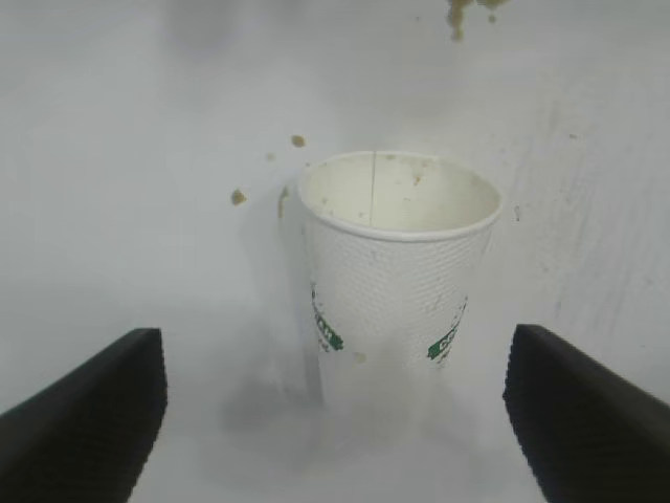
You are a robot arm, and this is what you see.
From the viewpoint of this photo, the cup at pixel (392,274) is 0.20 meters away.
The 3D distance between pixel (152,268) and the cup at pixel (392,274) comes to 0.21 meters.
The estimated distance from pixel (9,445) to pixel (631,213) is 0.28 meters.
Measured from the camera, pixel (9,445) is 0.07 meters away.
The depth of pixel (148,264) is 0.36 meters.
